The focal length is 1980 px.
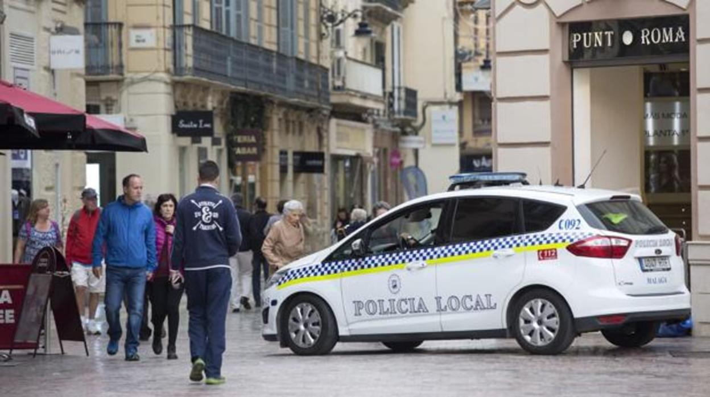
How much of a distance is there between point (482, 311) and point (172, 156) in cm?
2444

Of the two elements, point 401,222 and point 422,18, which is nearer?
point 401,222

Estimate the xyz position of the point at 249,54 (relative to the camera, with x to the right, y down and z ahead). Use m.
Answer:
(-2.55, -3.48, 47.78)

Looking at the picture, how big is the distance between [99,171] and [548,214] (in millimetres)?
24315

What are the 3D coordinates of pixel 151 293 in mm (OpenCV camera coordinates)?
(-2108, 982, 20516)

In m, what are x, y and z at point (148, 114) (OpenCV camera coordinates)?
(-4.42, -1.80, 42.38)

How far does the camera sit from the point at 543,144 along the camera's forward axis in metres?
23.1

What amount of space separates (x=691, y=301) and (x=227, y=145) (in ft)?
88.3

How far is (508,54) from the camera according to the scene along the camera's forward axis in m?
23.1

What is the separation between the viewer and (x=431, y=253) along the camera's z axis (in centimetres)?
1942

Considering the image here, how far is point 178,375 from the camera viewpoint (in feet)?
57.2

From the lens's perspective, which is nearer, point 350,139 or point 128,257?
point 128,257

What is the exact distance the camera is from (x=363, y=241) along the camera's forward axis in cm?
1989

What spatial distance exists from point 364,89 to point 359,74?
1.76 feet

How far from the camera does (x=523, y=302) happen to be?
1884 cm

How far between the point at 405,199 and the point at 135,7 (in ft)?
95.6

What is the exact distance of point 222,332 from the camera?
53.1 ft

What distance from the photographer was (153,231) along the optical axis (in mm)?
19922

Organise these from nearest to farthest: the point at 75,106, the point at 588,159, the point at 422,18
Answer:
1. the point at 588,159
2. the point at 75,106
3. the point at 422,18

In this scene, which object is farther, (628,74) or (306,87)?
(306,87)

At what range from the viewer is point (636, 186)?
988 inches

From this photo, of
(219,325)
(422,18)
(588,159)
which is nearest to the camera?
(219,325)

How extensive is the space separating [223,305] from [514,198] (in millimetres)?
3983
